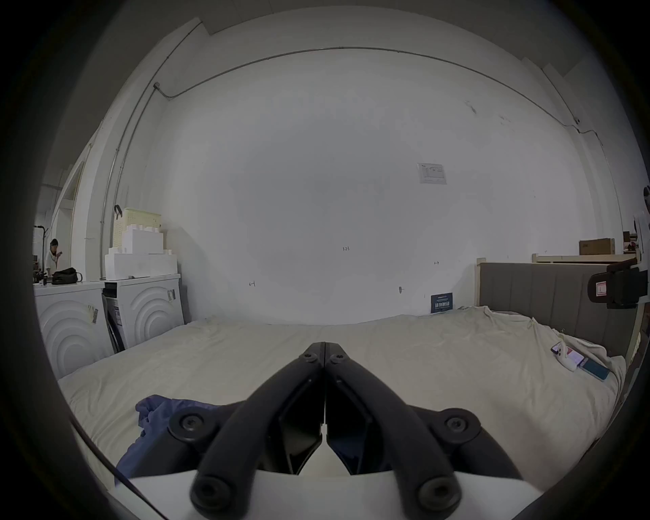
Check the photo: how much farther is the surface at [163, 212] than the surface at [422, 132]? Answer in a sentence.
Behind the surface at [422, 132], at a greater camera distance, sits the surface at [163, 212], by 0.18 m.
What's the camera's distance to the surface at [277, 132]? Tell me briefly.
The surface at [277, 132] is at a depth of 1.23 m.
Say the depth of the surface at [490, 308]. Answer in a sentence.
The surface at [490, 308] has a depth from the camera of 0.88 m.
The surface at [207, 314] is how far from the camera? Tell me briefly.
The depth of the surface at [207, 314] is 1.28 m.
